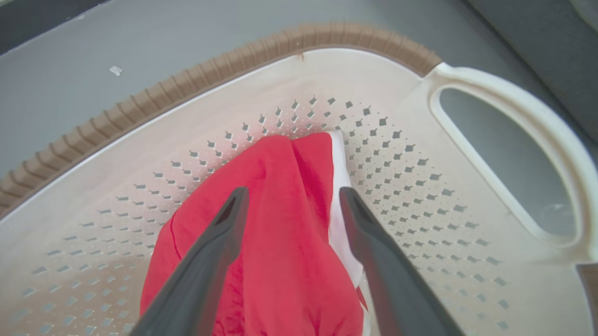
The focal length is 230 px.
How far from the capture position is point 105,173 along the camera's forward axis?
12.3 cm

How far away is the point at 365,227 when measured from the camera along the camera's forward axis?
79 millimetres

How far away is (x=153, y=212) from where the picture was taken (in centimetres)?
17.5

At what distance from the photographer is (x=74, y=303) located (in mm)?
153

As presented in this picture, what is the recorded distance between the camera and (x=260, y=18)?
30.5cm

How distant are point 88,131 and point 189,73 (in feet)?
0.182

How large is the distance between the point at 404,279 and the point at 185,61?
31.9cm

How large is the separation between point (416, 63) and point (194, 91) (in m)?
0.112

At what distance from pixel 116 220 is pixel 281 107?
0.143m

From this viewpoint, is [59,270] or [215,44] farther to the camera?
[215,44]

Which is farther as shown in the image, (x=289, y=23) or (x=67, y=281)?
(x=289, y=23)

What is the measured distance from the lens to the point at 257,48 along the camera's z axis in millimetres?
112

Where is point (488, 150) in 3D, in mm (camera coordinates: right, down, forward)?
(245, -16, 287)

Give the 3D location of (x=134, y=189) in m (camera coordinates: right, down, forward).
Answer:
(-0.109, 0.018, 0.146)

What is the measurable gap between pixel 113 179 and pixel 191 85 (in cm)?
7.6

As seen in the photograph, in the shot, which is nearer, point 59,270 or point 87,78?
point 59,270

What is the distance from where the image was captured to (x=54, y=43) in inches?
10.65

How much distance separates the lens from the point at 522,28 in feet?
0.750

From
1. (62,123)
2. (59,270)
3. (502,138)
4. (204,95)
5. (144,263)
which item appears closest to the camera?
(204,95)

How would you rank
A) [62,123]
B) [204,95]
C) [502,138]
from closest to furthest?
[204,95] < [62,123] < [502,138]

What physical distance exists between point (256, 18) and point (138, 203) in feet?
0.901

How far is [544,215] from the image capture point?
0.274m

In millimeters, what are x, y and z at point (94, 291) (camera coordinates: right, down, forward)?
(-165, 104, 171)
